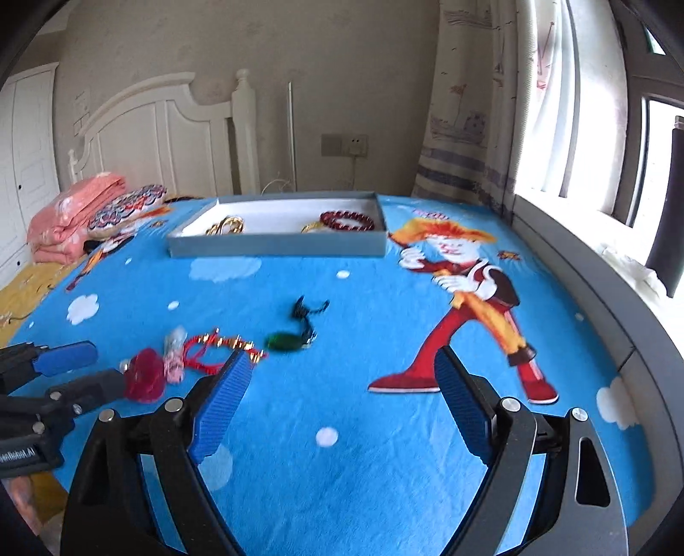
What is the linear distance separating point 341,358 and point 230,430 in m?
0.094

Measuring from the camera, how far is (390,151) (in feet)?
2.932

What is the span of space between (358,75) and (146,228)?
852 millimetres

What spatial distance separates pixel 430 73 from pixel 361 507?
110.7 cm

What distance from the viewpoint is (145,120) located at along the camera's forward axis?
2.625 ft

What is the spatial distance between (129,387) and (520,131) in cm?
58.8

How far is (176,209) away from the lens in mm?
473

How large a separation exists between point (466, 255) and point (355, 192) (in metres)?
0.211

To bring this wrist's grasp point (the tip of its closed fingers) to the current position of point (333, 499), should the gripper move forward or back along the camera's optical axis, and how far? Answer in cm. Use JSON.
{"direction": "back", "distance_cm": 2.6}

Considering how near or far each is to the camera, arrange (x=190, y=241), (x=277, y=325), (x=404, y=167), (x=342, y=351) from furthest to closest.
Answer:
(x=404, y=167) → (x=190, y=241) → (x=277, y=325) → (x=342, y=351)

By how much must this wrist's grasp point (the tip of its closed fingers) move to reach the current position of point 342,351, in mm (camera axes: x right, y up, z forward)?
(-2, -15, 62)

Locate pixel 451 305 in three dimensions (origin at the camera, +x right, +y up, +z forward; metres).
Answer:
(0.101, -0.021, 0.232)

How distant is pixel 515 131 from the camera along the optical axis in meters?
0.332

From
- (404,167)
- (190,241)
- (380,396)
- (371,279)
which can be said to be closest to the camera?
(380,396)

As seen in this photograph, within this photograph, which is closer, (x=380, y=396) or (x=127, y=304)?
(x=380, y=396)

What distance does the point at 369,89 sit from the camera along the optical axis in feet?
2.518

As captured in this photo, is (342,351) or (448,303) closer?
(342,351)

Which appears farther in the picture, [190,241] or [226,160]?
[226,160]

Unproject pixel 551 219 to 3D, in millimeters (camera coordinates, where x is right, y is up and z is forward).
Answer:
(296, 90, 281)

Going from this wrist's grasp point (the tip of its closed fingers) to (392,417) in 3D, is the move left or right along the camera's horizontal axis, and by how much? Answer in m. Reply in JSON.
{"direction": "right", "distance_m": 0.029}

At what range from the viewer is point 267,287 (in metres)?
0.256

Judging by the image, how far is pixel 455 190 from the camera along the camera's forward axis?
62.6 cm

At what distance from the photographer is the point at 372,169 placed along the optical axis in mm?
939

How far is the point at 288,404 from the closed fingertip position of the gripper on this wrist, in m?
0.060

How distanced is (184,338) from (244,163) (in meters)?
0.915

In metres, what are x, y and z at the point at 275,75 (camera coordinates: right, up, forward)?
(-0.260, 0.790, 0.754)

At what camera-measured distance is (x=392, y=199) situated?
490 millimetres
